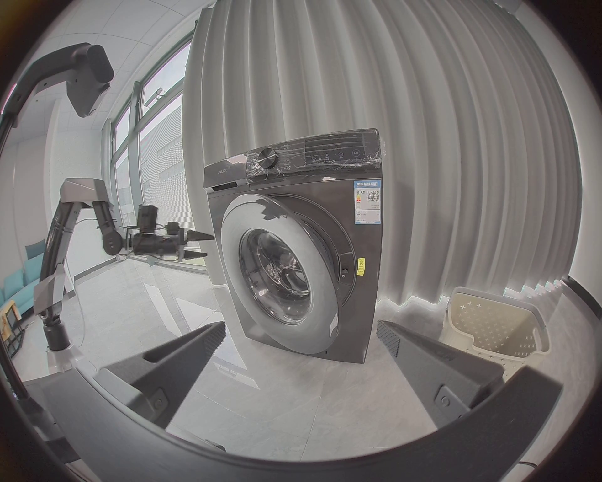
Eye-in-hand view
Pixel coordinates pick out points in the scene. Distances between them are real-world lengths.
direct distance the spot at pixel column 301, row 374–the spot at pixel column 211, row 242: 42.0 in.
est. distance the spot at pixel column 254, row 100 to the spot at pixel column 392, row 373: 59.6 in.
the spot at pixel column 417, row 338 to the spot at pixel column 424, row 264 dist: 39.6 in.
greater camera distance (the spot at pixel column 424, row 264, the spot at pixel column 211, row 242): The spot at pixel column 211, row 242.
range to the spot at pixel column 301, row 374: 21.8 in.
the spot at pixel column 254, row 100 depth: 29.2 in.
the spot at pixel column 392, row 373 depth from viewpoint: 19.0 in.
